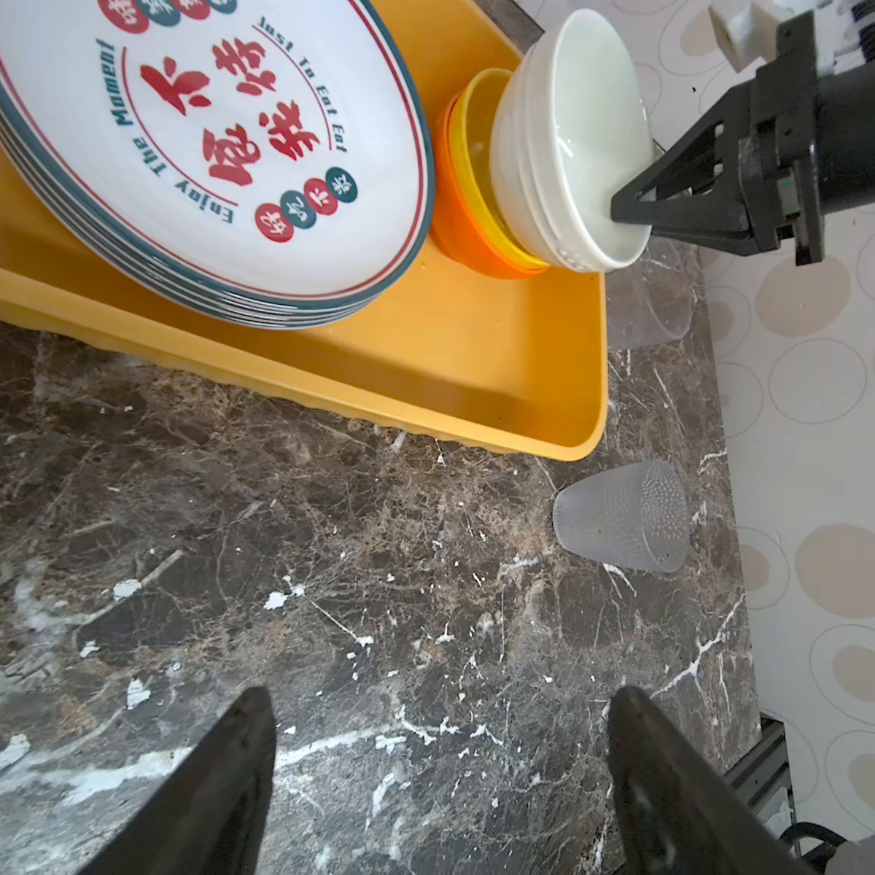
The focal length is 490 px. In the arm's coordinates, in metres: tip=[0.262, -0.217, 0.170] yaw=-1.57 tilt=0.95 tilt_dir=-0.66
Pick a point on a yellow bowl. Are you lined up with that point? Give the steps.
Yellow bowl: pixel (475, 128)
Spot straight below the gripper: (190, 633)
Gap right in the image ≈ 0.105 m
Gap up in the image ≈ 0.256 m
Image right, in the arm's axes = (cos(yaw), sin(yaw)) = (cos(-1.57), sin(-1.57)) = (0.001, -1.000)
Image up, in the arm's axes = (-sin(yaw), cos(yaw)) = (1.000, 0.001)
Move = gap right × image right + gap up × image up = 0.105 × (0.001, -1.000) + 0.256 × (1.000, 0.001) = (0.256, -0.105) m
Target = tip + move = (0.262, -0.217) + (0.256, -0.105) = (0.518, -0.322) m
Length of the move = √(0.256² + (-0.105)²) = 0.277 m
Lined up (within 0.02 m)? 0.277 ≥ 0.02, so no
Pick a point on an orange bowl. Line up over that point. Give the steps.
Orange bowl: pixel (467, 235)
Spot straight below the gripper: (190, 633)
Gap right in the image ≈ 0.114 m
Gap up in the image ≈ 0.204 m
Image right, in the arm's axes = (cos(yaw), sin(yaw)) = (cos(-1.57), sin(-1.57)) = (0.001, -1.000)
Image up, in the arm's axes = (-sin(yaw), cos(yaw)) = (1.000, 0.001)
Move = gap right × image right + gap up × image up = 0.114 × (0.001, -1.000) + 0.204 × (1.000, 0.001) = (0.204, -0.114) m
Target = tip + move = (0.262, -0.217) + (0.204, -0.114) = (0.466, -0.331) m
Length of the move = √(0.204² + (-0.114)²) = 0.234 m
Already lined up (within 0.02 m)? 0.234 ≥ 0.02, so no
